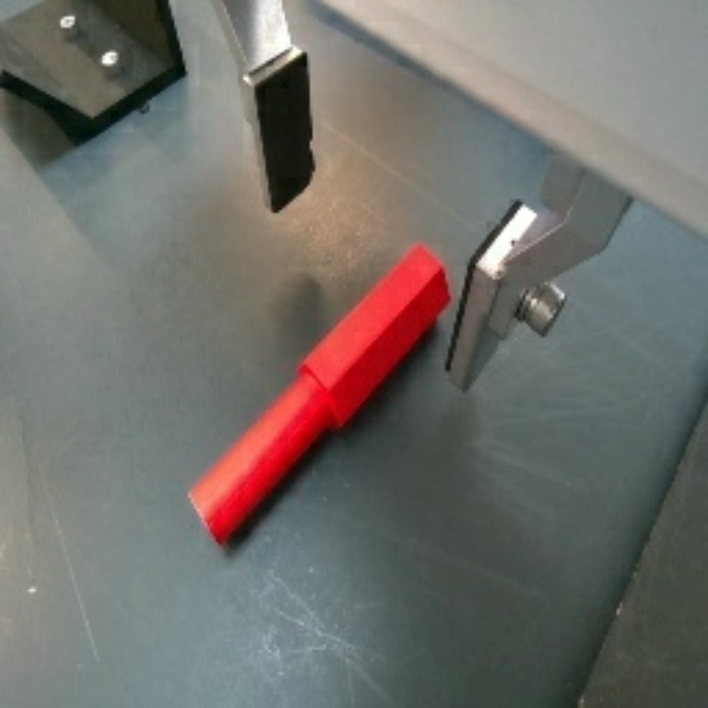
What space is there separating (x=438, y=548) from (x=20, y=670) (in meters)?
0.121

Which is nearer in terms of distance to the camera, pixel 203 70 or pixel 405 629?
pixel 405 629

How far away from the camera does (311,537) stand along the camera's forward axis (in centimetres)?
13.2

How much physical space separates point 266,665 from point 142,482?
0.061 metres

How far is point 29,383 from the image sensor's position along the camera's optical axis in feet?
0.526

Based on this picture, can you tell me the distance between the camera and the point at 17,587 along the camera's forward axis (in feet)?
0.422

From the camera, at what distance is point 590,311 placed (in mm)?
165

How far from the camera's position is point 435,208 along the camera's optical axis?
0.631ft

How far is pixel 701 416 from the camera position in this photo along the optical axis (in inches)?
5.36

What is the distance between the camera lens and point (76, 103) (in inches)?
8.69

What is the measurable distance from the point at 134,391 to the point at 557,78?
15.0 centimetres

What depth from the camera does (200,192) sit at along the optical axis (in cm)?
20.3

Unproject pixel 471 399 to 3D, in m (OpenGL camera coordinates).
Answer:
(0.044, -0.012, -0.150)

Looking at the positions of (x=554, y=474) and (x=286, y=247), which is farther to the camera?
(x=286, y=247)

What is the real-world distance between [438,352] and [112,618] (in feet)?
0.402

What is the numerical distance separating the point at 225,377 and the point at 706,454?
15.5 cm

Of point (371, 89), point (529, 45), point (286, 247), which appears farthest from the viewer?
point (371, 89)

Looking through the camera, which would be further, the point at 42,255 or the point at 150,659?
the point at 42,255

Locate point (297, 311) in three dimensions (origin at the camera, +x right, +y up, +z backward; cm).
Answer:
(-1.9, 1.3, -17.0)

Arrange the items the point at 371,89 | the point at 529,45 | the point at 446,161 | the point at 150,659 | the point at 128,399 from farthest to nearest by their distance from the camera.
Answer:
the point at 371,89 > the point at 446,161 > the point at 128,399 > the point at 150,659 > the point at 529,45

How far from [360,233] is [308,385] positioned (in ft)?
0.239

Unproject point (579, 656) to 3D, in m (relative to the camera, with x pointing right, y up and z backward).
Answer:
(0.063, -0.062, -0.116)

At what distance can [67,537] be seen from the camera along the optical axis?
0.135 m
